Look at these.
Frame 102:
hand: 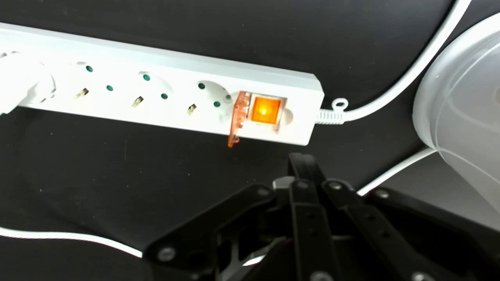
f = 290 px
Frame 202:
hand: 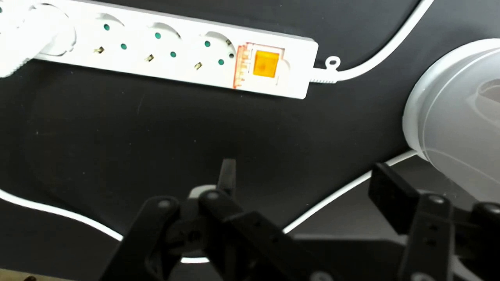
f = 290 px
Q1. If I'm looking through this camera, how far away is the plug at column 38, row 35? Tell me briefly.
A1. Approximately 8.3 inches.

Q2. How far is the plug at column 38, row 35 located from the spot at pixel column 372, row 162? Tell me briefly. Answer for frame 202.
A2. About 13.1 inches, straight-line.

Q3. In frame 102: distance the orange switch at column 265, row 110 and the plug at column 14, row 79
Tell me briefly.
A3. Somewhere around 6.8 inches.

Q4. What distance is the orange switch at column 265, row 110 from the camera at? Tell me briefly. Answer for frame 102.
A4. Approximately 8.7 inches.

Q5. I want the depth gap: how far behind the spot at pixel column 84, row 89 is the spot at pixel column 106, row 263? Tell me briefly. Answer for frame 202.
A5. 4.2 inches behind.

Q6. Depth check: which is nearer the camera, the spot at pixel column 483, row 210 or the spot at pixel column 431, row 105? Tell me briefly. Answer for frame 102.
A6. Going with the spot at pixel column 431, row 105.

